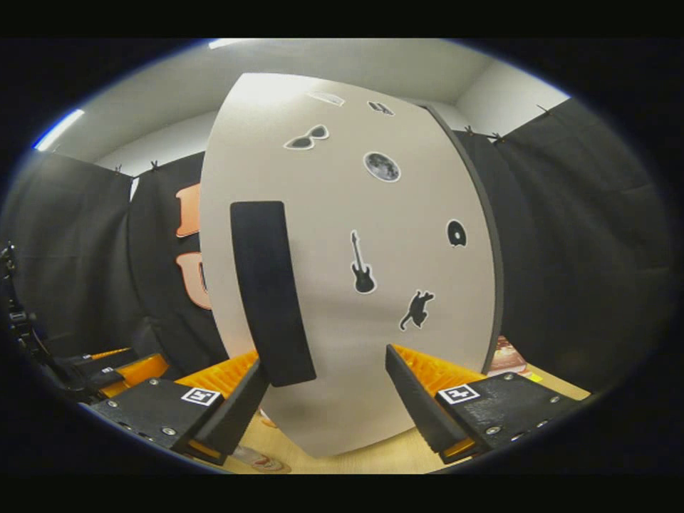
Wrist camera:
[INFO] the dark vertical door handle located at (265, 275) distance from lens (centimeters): 11.9
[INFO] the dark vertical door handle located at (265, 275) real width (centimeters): 3.1
